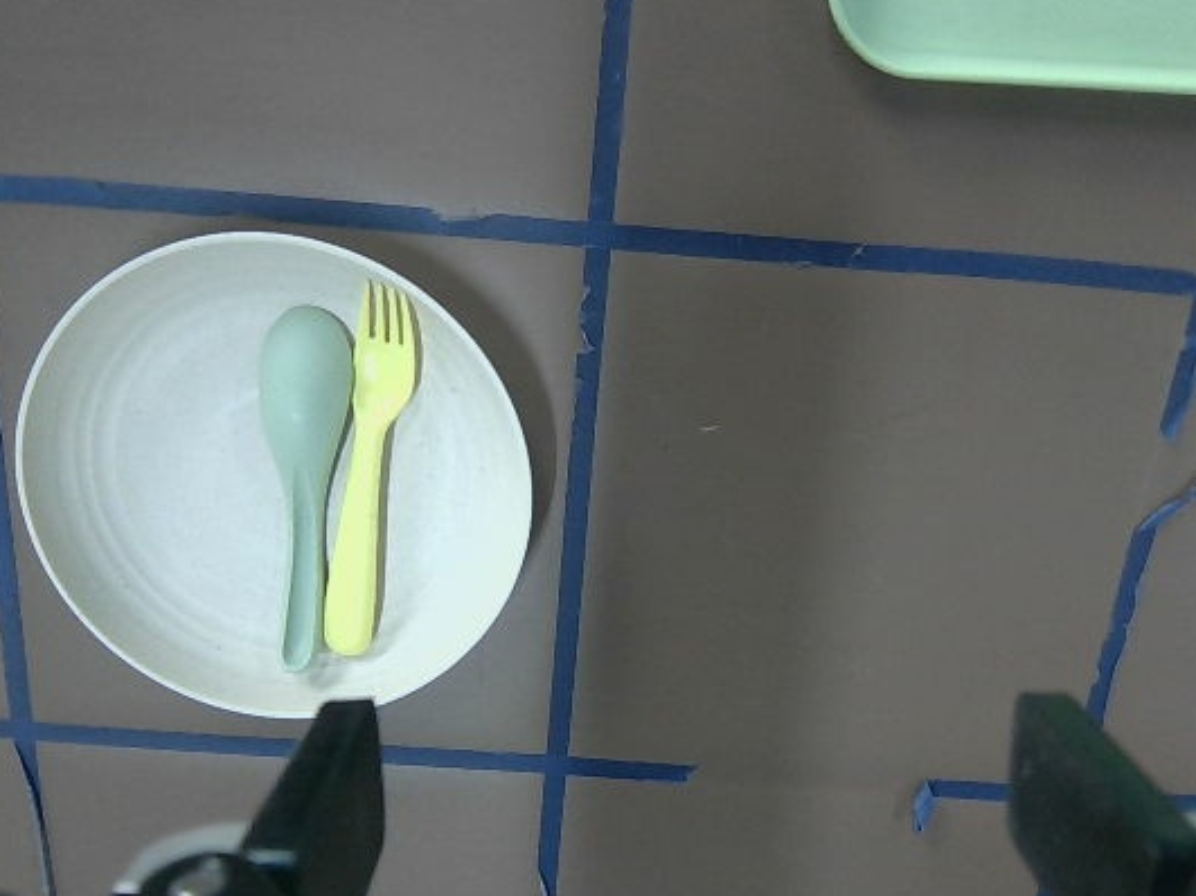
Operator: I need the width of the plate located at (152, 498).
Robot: 20.0 centimetres
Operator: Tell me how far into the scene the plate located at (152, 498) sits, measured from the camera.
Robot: 43.2 centimetres
